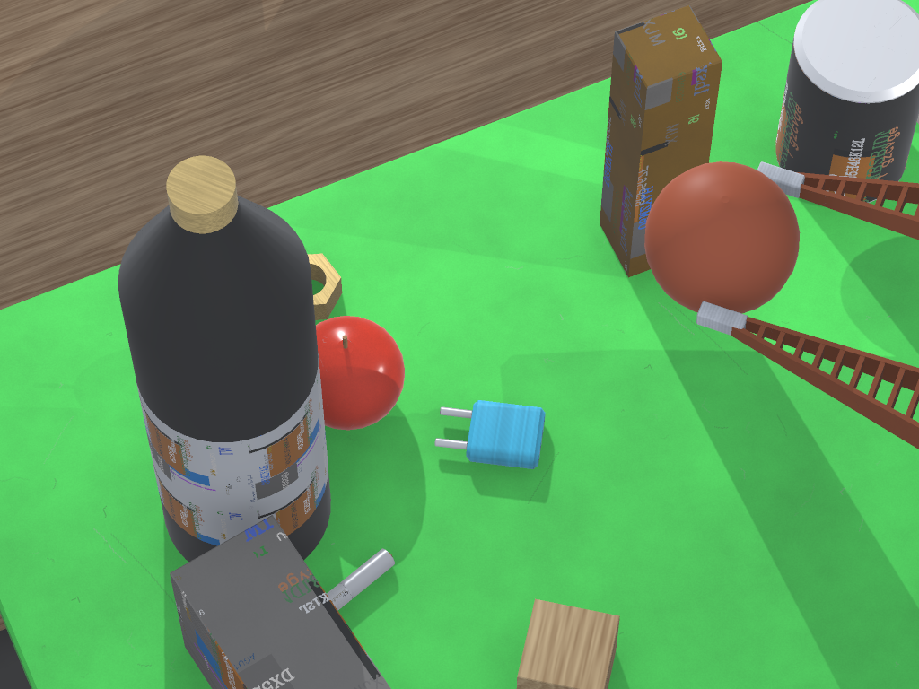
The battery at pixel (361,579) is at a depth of 148cm.
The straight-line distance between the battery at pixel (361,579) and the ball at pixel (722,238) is 36cm.
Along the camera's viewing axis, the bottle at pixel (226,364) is 129cm out.
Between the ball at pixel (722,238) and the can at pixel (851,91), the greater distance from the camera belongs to the can.
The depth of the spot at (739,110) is 163cm.
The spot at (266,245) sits 128cm from the camera.
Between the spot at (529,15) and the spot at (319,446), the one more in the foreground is the spot at (319,446).
